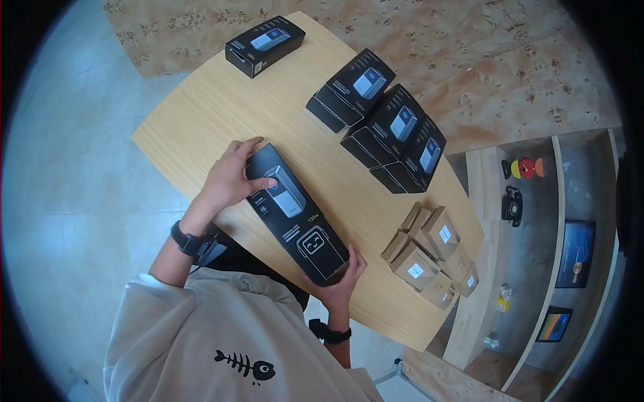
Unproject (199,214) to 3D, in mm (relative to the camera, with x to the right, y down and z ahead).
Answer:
(-178, 15, 275)

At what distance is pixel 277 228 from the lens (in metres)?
0.376

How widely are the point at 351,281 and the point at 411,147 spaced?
1.046 feet

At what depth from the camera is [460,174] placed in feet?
3.715

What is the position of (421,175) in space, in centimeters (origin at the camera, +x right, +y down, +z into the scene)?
(23.2, -6.6, 41.6)

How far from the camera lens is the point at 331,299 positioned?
420 mm

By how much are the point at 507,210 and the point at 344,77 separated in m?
1.187

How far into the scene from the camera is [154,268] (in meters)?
0.257

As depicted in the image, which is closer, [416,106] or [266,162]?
[266,162]

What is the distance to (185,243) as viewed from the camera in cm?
27.0

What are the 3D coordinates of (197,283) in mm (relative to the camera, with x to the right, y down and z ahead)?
(-268, 175, 380)

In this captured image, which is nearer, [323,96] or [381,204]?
[323,96]

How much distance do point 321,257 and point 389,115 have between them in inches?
12.97

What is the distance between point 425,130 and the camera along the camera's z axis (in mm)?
428

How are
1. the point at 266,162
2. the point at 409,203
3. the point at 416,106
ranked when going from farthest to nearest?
the point at 409,203
the point at 416,106
the point at 266,162

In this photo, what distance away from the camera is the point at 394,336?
1.873ft

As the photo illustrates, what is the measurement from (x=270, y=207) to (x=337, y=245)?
157 millimetres

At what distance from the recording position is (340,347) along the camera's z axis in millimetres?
412

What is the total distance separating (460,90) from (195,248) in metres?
1.569

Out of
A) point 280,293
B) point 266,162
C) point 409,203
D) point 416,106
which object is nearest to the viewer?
point 266,162

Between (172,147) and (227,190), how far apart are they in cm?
20.5

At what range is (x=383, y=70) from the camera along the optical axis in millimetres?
388
